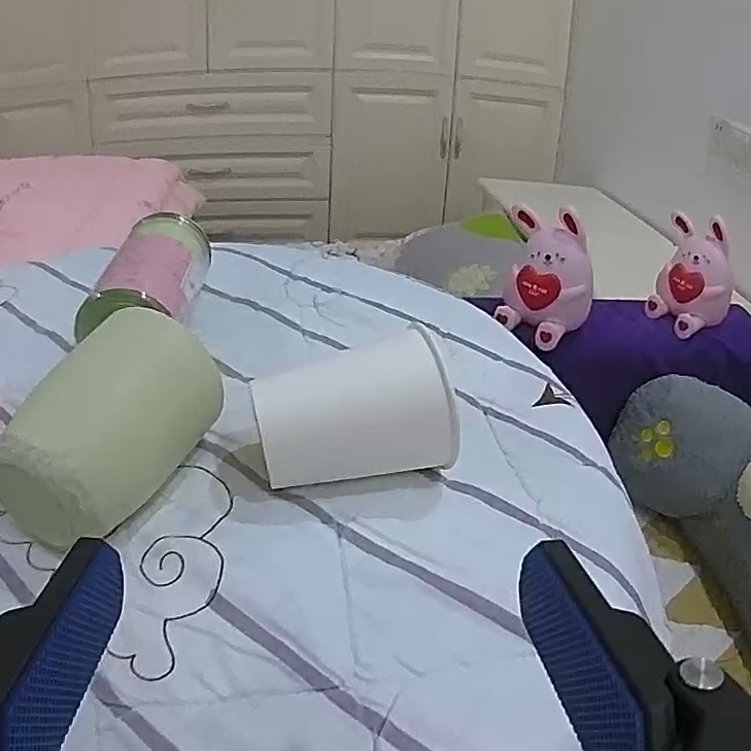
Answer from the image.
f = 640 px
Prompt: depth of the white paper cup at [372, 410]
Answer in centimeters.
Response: 27.8 cm

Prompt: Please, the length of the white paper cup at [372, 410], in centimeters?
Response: 8.6 cm

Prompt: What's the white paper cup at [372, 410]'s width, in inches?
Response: 2.3 in

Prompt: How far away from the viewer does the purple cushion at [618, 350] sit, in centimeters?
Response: 73.1 cm

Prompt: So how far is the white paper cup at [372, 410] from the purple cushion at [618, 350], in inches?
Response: 22.7 in

